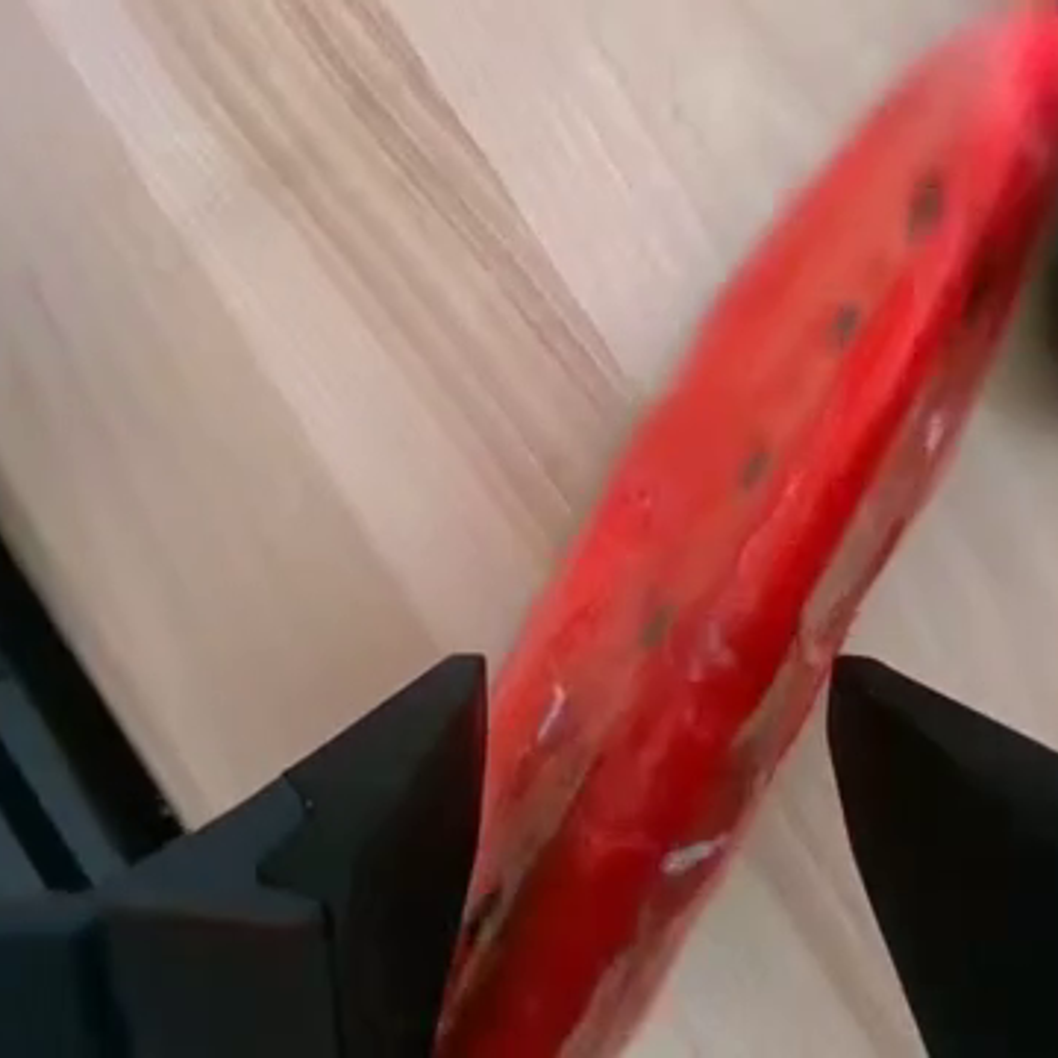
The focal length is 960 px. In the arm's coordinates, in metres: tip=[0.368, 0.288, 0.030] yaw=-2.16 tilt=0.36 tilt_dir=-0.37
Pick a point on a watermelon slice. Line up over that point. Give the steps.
Watermelon slice: pixel (777, 559)
Going straight down, the gripper lands at: (674, 691)
Offset right in the picture ≈ 0.010 m
Offset up in the picture ≈ 0.016 m
Picture right, in the arm's axes = (cos(yaw), sin(yaw)) = (cos(-2.16), sin(-2.16)) = (-0.556, -0.831)
Picture up, in the arm's axes = (-sin(yaw), cos(yaw)) = (0.831, -0.556)
Move = offset right * picture right + offset up * picture up = 0.010 * (-0.556, -0.831) + 0.016 * (0.831, -0.556) = (0.008, -0.017) m
Goal = tip + move = (0.368, 0.288) + (0.008, -0.017) = (0.376, 0.271) m
Distance to move = sqrt(0.008^2 + (-0.017)^2) = 0.019 m
Lined up before moving (within 0.02 m)? 0.019 < 0.02, so yes
